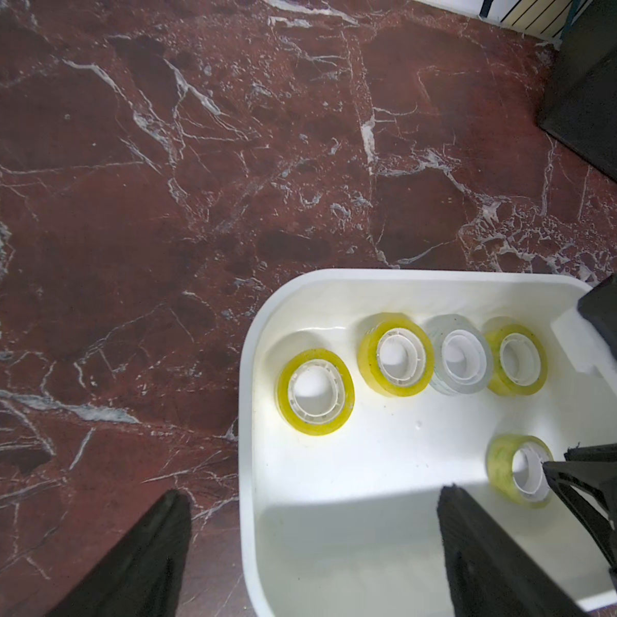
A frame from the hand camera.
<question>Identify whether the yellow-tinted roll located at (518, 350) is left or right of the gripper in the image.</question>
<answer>Right.</answer>
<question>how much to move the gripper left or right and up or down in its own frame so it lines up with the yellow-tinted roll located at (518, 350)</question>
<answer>Right 15.5 cm and down 5.8 cm.</answer>
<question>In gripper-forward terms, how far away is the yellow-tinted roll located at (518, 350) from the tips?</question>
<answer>~15.7 cm.</answer>
